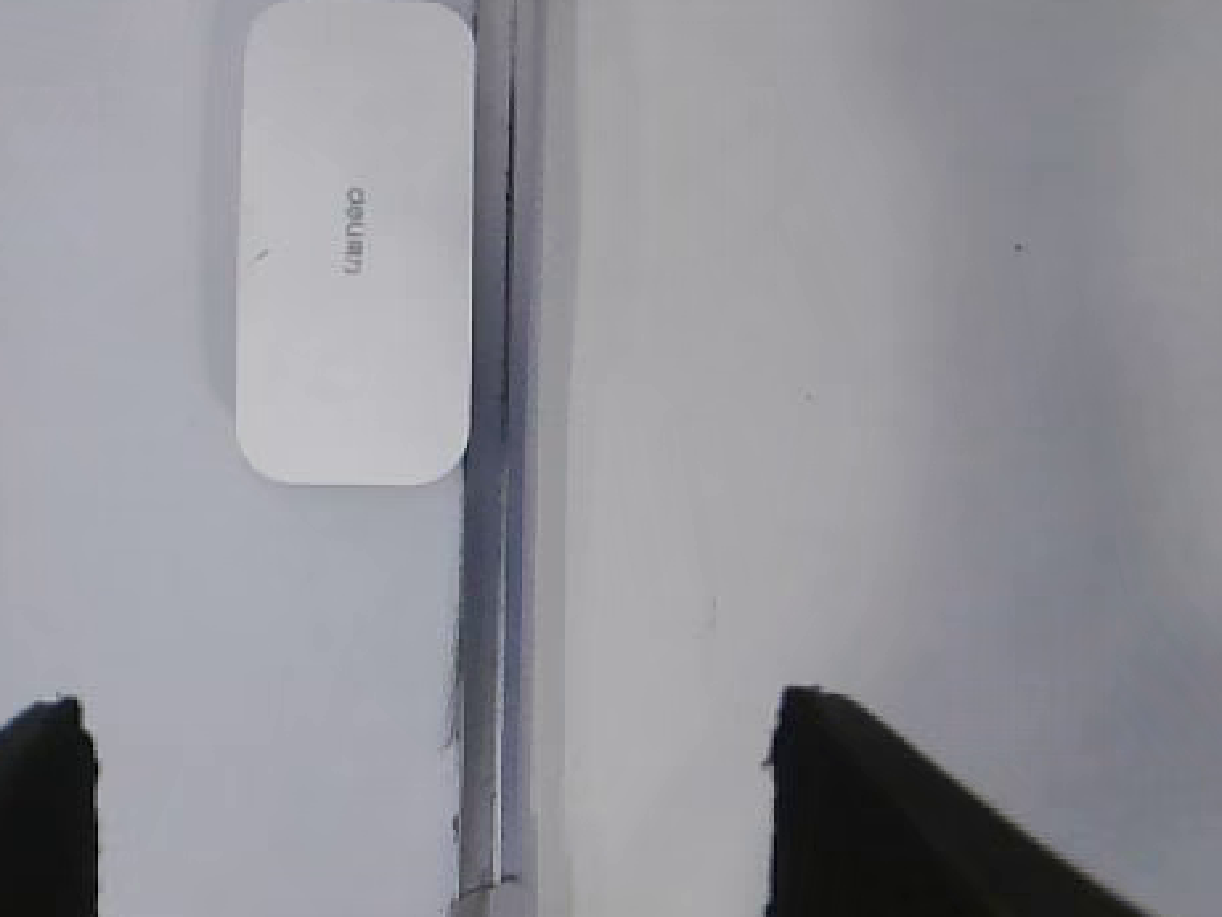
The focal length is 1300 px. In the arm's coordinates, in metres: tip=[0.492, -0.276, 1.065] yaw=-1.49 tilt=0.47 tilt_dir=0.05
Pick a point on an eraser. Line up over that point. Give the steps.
Eraser: pixel (353, 237)
Where the gripper would land: (401, 635)
Error right in the picture ~ -0.012 m
Error up in the picture ~ 0.108 m
Picture right, in the arm's axes = (cos(yaw), sin(yaw)) = (cos(-1.49), sin(-1.49)) = (0.081, -0.997)
Picture up, in the arm's axes = (-sin(yaw), cos(yaw)) = (0.997, 0.081)
Move = error right * picture right + error up * picture up = -0.012 * (0.081, -0.997) + 0.108 * (0.997, 0.081) = (0.107, 0.021) m
New position = tip + move = (0.492, -0.276) + (0.107, 0.021) = (0.599, -0.255) m
Length of the move = sqrt(0.107**2 + 0.021**2) = 0.109 m
Lined up to begin with (within 0.02 m)? 0.109 >= 0.02, so no
